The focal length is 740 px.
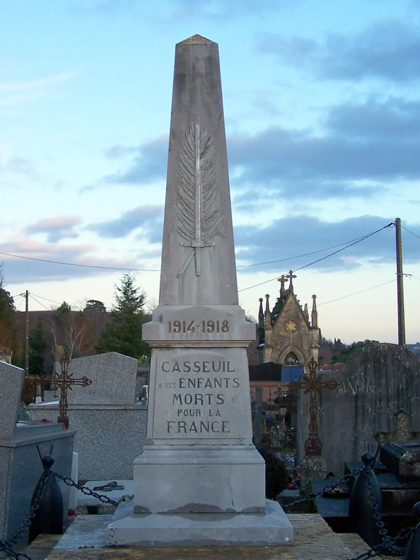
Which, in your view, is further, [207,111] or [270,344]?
[270,344]

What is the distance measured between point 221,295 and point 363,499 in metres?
2.13

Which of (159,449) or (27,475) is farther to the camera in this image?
(27,475)

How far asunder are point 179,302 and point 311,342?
45.6 metres

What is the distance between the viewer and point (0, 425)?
6.16m

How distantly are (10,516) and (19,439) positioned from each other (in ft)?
2.08

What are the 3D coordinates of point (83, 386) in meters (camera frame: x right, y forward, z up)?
(-2.02, 11.69, -1.70)

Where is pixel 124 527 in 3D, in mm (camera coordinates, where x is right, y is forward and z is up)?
(-560, 4783, -1623)

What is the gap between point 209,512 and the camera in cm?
503

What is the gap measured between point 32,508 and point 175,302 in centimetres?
189

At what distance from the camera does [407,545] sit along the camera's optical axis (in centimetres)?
400

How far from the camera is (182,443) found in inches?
205

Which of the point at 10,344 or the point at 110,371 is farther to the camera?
the point at 10,344

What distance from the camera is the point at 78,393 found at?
11789mm

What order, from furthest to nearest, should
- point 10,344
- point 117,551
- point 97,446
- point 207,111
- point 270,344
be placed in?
point 270,344, point 10,344, point 97,446, point 207,111, point 117,551

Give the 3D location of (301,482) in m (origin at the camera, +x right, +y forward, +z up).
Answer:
(1.30, 10.45, -2.88)

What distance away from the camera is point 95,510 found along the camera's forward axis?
26.1 feet

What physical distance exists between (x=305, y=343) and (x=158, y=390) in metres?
45.8

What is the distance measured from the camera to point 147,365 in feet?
91.2

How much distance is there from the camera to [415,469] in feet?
22.0

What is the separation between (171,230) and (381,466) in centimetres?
396

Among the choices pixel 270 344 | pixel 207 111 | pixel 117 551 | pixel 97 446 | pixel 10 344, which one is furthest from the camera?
pixel 270 344

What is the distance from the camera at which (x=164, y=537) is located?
4.79m
